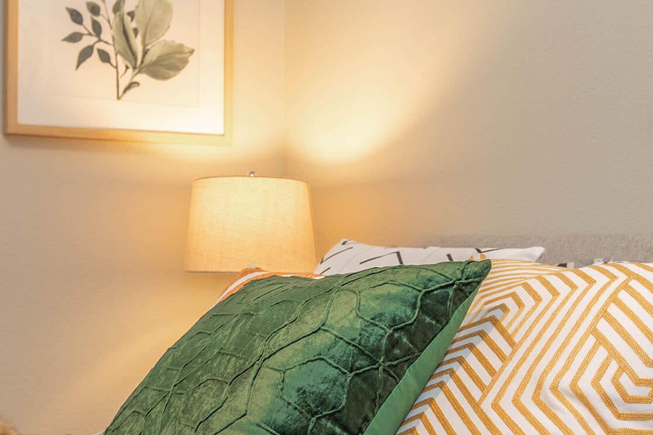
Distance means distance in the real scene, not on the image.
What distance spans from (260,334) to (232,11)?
6.11ft

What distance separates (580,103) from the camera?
5.61 feet

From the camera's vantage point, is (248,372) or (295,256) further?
(295,256)

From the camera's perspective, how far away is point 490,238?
6.23ft

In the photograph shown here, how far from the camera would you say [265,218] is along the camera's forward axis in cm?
224

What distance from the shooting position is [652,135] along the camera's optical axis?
1.57 m

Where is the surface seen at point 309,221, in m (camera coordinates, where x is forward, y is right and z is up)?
(2.34, -0.05, -0.01)

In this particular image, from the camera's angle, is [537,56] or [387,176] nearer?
[537,56]

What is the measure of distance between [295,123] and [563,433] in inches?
78.2

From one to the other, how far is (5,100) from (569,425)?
6.32ft

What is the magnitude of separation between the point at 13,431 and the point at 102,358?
2.92 feet

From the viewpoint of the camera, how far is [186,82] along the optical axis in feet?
8.53

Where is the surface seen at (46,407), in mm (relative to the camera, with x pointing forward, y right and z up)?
(2385, -824, -559)

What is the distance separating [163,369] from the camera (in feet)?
3.77

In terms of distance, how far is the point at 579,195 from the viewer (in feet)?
5.57

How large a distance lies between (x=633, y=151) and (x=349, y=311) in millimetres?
866

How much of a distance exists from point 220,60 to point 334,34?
0.38 metres

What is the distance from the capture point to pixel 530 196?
181cm

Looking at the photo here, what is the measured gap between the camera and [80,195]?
2438 millimetres

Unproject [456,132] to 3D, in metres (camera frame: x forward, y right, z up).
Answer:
(2.03, 0.31, 0.20)

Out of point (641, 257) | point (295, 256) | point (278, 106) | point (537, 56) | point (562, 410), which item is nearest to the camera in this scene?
point (562, 410)

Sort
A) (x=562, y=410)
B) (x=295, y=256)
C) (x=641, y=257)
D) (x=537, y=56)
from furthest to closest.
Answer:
(x=295, y=256) → (x=537, y=56) → (x=641, y=257) → (x=562, y=410)
